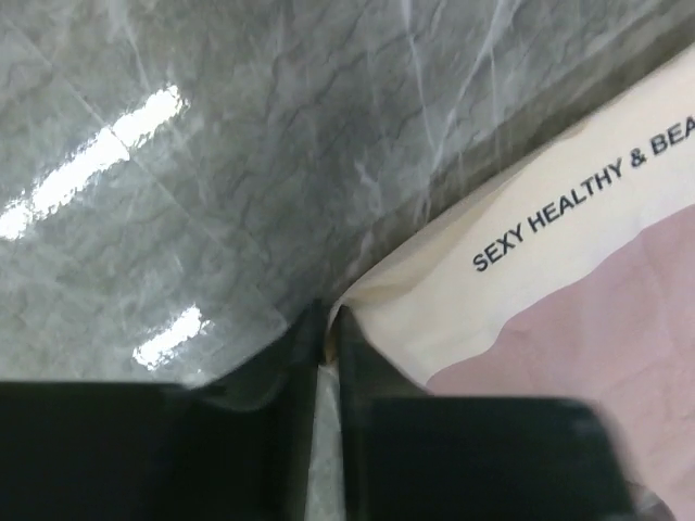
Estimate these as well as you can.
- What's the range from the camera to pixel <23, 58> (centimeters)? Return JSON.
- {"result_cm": 11}
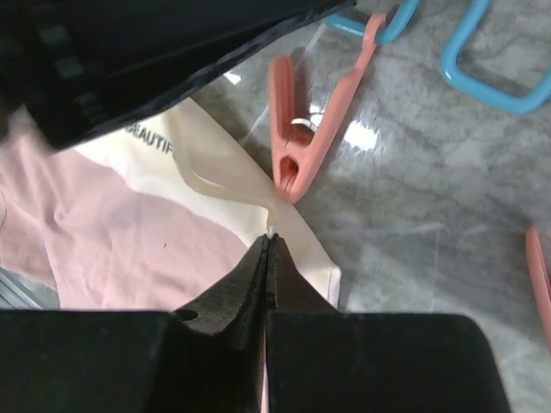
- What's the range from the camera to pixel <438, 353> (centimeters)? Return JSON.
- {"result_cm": 3}
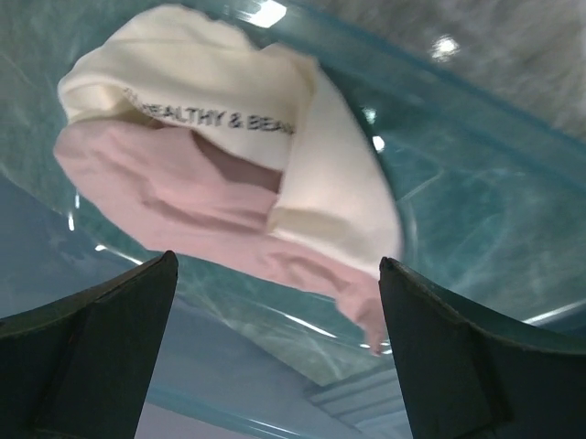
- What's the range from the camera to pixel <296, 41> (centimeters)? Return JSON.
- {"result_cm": 18}
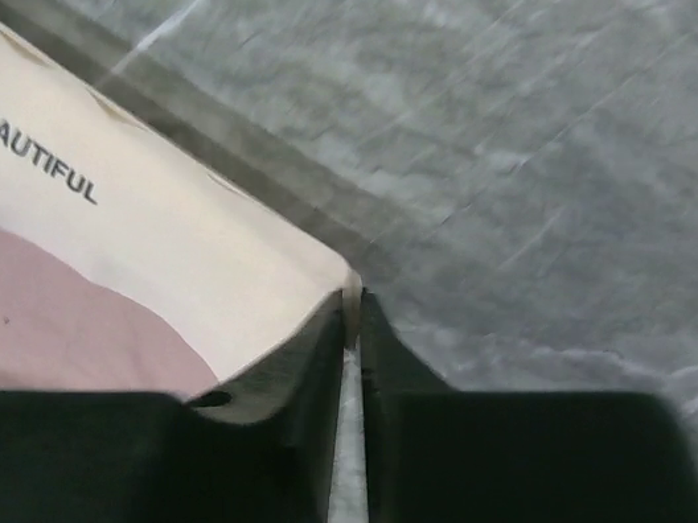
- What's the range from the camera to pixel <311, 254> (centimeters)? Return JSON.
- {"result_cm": 17}
